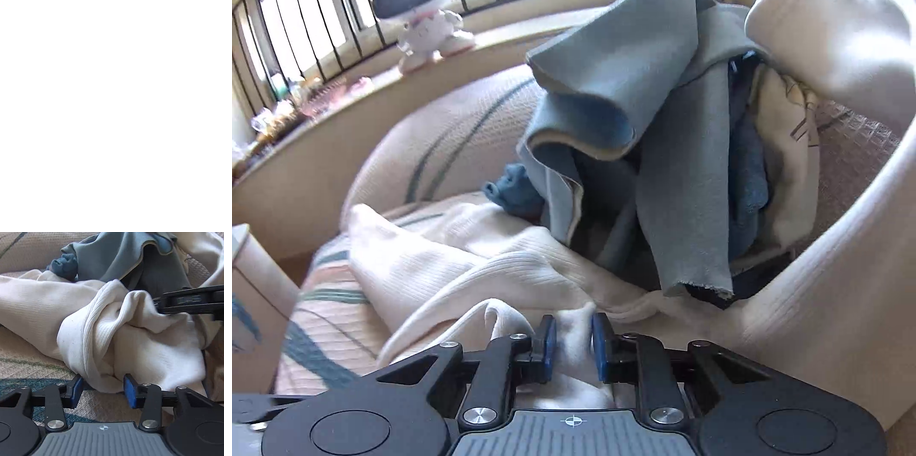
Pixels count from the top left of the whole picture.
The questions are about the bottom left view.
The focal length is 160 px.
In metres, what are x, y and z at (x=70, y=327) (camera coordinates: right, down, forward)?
(-0.039, -0.015, 0.148)

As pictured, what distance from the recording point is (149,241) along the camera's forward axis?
7.42 inches

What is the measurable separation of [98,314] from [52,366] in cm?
8.5

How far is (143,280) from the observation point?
0.257 m

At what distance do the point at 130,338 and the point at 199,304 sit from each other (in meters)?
0.070

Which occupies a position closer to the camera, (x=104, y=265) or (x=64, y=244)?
(x=104, y=265)

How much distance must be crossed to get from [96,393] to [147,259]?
0.699ft

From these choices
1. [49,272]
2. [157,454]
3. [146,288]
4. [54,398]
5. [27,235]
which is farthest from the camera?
[27,235]

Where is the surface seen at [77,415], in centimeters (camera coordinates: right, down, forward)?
(-3.4, 7.3, 15.0)

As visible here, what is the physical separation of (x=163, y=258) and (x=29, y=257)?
288mm

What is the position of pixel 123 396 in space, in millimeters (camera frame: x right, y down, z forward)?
(14, 62, 185)

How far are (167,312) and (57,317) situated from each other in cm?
11.2

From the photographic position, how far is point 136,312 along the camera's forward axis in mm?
149

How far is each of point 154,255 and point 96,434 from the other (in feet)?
0.828

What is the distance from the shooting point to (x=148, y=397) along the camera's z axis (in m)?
0.087

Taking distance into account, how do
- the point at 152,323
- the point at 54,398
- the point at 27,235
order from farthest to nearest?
the point at 27,235 → the point at 152,323 → the point at 54,398

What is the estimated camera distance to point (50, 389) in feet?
0.308

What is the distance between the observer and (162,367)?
0.486ft

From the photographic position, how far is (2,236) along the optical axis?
0.253 meters

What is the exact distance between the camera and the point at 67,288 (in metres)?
0.177

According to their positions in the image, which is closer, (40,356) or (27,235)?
(40,356)

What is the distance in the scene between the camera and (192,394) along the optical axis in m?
0.087

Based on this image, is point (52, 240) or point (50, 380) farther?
point (52, 240)
